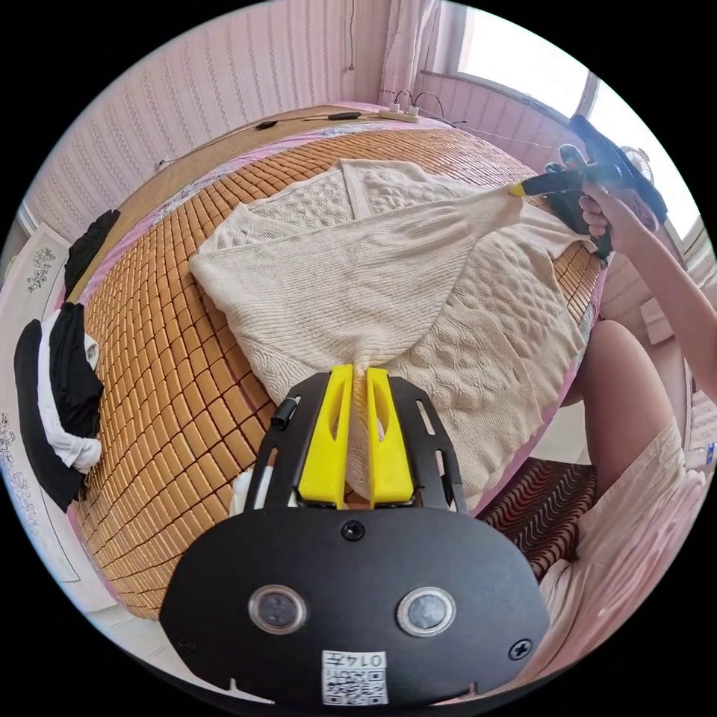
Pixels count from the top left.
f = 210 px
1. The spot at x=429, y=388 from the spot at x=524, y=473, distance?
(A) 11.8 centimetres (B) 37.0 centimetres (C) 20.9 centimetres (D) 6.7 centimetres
B
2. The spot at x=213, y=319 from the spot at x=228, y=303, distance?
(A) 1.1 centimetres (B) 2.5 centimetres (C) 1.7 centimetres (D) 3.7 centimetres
D
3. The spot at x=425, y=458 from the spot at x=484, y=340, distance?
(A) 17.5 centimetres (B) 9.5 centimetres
A
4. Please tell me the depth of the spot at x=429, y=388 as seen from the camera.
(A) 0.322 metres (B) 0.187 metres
B
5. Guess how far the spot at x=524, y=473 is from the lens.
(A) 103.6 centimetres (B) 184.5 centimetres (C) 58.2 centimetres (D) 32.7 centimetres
D
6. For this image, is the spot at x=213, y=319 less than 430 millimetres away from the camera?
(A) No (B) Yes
B
